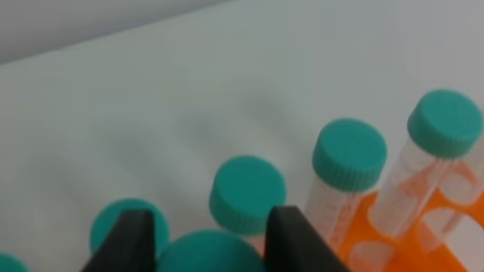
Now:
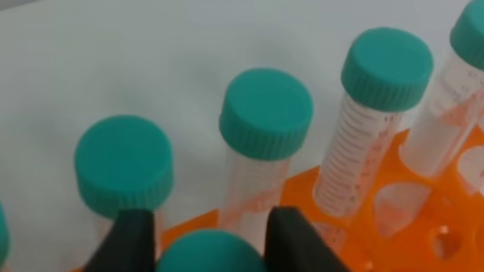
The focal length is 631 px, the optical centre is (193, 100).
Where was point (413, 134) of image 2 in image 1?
[380, 198]
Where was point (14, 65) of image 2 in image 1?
[28, 116]
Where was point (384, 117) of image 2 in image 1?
[347, 195]
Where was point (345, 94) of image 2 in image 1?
[315, 174]
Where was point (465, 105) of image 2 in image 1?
[420, 181]
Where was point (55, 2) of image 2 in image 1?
[66, 56]
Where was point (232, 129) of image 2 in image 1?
[219, 210]
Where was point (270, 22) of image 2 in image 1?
[261, 77]
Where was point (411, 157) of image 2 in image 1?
[378, 219]
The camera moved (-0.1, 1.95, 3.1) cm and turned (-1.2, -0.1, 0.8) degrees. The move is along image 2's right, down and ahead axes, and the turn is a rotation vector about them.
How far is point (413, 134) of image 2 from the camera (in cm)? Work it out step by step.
In image 1: (380, 198)
Lens distortion: small
Without the rotation = (380, 198) rotated by (1.2, 0.1, -0.8) degrees = (382, 182)
Disparity in y = 182 - 134 = 48 px
Pixels from centre = 182 - 100 = 82 px
Depth = (focal length * move down - pixels from centre * move ahead) / disparity = (631 * 1.95 - 82 * 3.1) / 48 = (1230.45 - 254.2) / 48 = 976.25 / 48 = 20.3 cm
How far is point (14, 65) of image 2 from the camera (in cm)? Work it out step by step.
In image 1: (28, 116)
Lens distortion: small
Without the rotation = (28, 116) rotated by (1.2, 0.1, -0.8) degrees = (29, 105)
Disparity in y = 105 - 65 = 40 px
Pixels from centre = 105 - 100 = 5 px
Depth = (focal length * move down - pixels from centre * move ahead) / disparity = (631 * 1.95 - 5 * 3.1) / 40 = (1230.45 - 15.5) / 40 = 1214.95 / 40 = 30.4 cm
